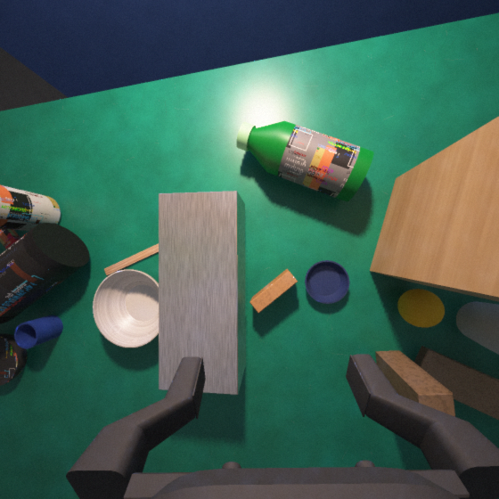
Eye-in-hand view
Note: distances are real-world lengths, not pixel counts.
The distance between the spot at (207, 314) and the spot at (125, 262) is 16 cm.
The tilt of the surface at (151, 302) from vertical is 90°.
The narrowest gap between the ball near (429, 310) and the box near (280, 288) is 12 cm.
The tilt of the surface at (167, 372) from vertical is 90°.
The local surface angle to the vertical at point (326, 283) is 90°.
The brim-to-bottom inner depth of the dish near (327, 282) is 1 cm.
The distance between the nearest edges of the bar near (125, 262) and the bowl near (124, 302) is 2 cm.
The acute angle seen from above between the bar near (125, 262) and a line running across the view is 24°.
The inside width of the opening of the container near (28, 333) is 3 cm.
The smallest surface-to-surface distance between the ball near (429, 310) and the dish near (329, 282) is 6 cm.
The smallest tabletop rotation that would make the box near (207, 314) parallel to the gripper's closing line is 89°.
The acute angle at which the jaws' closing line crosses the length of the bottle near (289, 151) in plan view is 24°.
